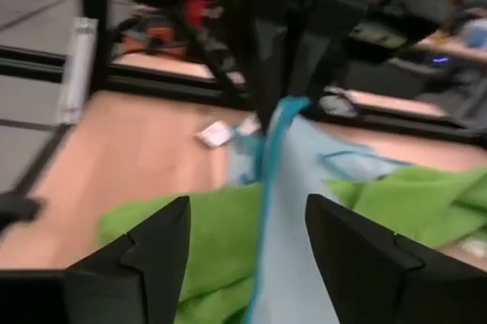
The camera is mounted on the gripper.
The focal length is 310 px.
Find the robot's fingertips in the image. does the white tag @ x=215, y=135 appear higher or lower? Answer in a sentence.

In the image, the white tag @ x=215, y=135 appears higher than the robot's fingertips.

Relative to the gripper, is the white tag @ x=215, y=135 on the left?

Yes

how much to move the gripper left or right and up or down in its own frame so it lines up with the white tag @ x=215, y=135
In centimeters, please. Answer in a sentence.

It's 2cm left and 7cm down in the gripper's frame.

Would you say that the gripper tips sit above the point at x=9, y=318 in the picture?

Yes.

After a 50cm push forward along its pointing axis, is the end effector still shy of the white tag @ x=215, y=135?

No

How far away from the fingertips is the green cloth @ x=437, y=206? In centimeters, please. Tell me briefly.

31cm, roughly.

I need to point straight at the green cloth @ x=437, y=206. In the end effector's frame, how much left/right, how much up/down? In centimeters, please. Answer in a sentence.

The gripper should go 22cm right and 11cm down.

